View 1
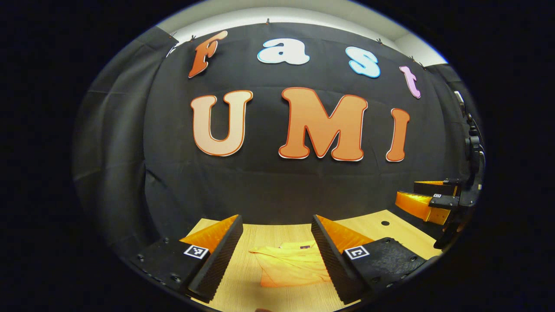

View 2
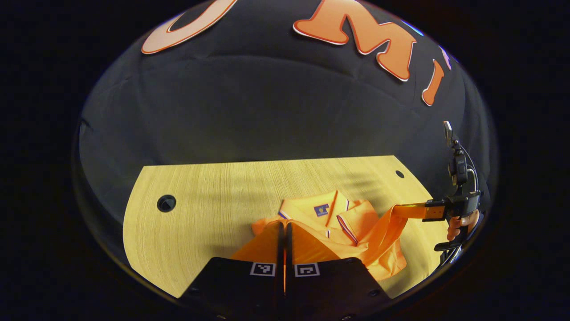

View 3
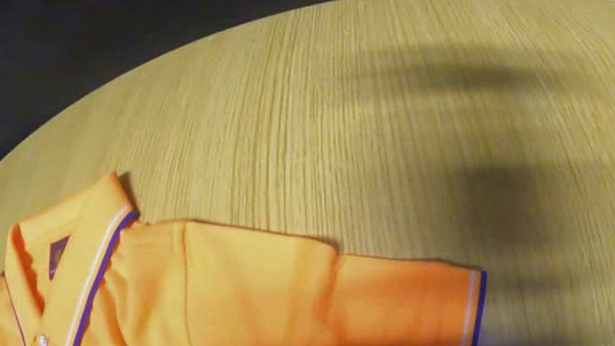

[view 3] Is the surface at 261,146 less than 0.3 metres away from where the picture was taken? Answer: Yep.
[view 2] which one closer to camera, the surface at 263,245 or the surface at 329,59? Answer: surface at 263,245
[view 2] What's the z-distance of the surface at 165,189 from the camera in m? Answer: 0.278
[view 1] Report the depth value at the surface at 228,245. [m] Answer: 0.089
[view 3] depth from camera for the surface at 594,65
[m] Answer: 0.157
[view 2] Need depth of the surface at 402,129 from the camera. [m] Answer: 0.442
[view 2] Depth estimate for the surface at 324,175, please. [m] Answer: 0.430
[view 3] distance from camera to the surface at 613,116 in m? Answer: 0.137
